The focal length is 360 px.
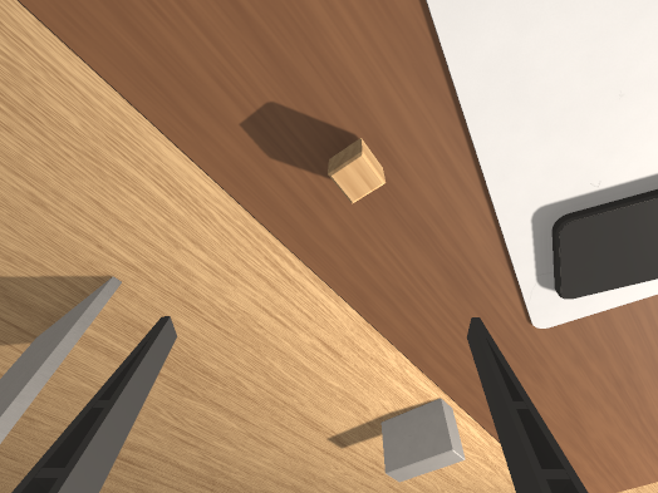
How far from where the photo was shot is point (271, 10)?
16.9 centimetres

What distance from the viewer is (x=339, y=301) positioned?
1.53 metres

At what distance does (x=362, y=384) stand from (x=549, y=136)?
1.84 meters

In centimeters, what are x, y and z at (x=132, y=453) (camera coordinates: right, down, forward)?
(-117.4, 124.4, 234.8)

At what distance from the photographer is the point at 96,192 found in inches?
49.69

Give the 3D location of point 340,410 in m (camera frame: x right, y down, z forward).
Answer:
(0.072, 0.891, 2.021)

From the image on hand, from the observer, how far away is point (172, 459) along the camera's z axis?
238.8 centimetres

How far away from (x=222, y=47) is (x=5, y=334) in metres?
2.10

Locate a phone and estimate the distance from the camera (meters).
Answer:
[656,233], 0.221 meters

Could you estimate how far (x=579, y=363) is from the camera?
1.043 ft

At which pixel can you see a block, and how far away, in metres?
(355,171), 0.191 metres

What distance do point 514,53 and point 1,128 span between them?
4.811 ft

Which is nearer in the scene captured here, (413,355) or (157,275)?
(413,355)

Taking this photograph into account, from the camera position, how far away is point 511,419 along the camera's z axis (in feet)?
0.27

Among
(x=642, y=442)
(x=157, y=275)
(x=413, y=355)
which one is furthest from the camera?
(x=157, y=275)

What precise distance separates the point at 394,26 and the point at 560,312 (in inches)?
9.67

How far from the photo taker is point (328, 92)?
18.9 cm

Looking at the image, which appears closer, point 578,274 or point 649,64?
point 649,64

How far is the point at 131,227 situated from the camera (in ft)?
4.41
